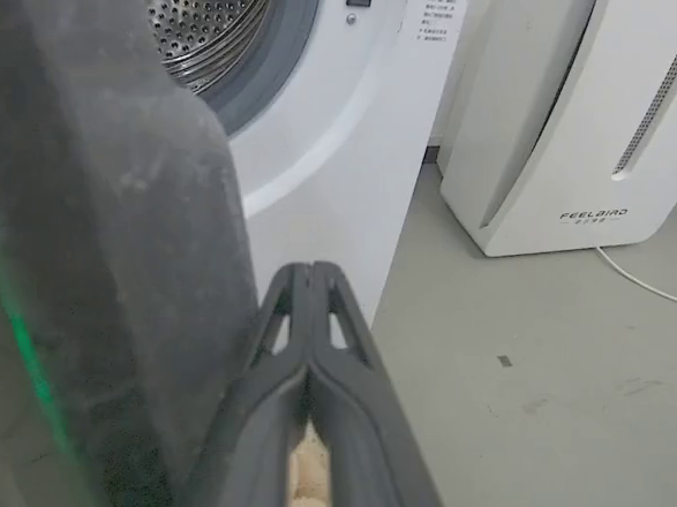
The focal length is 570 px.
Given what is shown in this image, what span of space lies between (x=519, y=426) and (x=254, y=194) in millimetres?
469

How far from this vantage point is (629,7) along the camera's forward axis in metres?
0.726

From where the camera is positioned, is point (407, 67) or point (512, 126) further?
point (512, 126)

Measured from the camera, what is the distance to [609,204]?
985 mm

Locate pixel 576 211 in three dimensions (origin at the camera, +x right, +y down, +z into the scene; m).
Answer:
(0.404, -0.072, 0.976)

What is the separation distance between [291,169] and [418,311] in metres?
0.409

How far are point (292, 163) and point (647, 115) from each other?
622 mm

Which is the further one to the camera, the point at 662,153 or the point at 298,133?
the point at 662,153

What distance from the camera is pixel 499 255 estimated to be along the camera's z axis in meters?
1.028

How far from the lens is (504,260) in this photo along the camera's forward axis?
1023 mm

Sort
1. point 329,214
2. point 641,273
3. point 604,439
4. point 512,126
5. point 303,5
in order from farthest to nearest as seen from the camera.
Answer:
point 641,273, point 512,126, point 604,439, point 329,214, point 303,5

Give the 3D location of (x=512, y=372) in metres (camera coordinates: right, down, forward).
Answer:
(0.248, 0.172, 0.821)

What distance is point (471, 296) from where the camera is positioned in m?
0.936

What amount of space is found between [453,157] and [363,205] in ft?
1.722

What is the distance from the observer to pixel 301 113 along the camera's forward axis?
53.5 cm

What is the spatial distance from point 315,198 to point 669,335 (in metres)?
0.685

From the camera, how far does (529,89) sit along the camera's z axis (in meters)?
0.851

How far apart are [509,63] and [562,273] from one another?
38.1cm

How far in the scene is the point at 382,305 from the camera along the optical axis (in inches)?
35.00

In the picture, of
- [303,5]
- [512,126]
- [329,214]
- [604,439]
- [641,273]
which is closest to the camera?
[303,5]

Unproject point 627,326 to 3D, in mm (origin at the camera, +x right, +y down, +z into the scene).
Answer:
(468, 119, 929)

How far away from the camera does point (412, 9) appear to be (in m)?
0.480

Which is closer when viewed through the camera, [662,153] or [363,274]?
[363,274]
